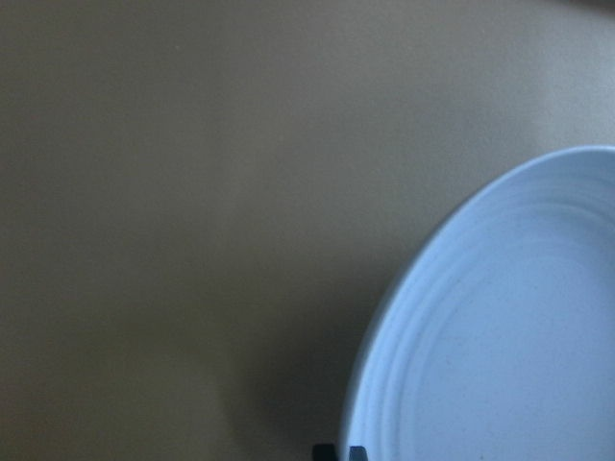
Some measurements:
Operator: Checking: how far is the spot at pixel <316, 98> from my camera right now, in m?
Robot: 0.22 meters.
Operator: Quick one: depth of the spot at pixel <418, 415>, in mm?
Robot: 174 millimeters.
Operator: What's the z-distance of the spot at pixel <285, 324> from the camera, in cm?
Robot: 21 centimeters.
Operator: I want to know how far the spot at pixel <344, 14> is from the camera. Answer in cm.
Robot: 22 centimeters.
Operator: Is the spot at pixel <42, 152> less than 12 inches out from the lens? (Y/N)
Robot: Y.
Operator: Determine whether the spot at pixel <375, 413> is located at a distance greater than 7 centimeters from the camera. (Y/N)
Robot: Y.
